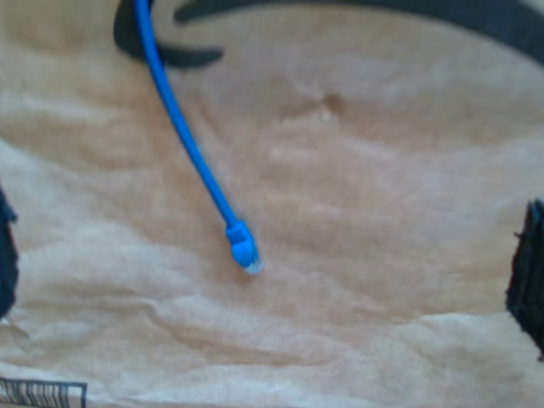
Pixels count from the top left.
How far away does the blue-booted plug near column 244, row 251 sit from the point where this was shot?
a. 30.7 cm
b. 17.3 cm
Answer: a
